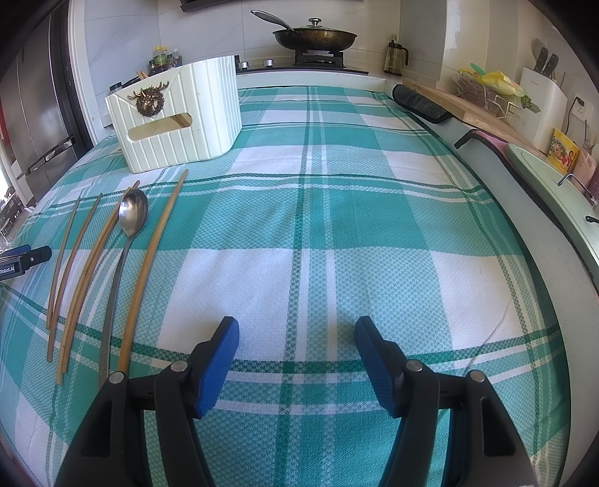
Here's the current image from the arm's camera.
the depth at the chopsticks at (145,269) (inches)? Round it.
6 in

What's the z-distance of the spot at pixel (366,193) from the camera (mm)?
194 mm

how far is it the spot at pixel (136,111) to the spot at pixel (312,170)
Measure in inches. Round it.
9 in

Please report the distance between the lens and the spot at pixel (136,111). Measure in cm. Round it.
18 cm

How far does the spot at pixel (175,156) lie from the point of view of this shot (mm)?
234 mm

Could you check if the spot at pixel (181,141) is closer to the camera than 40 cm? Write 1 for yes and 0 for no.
1

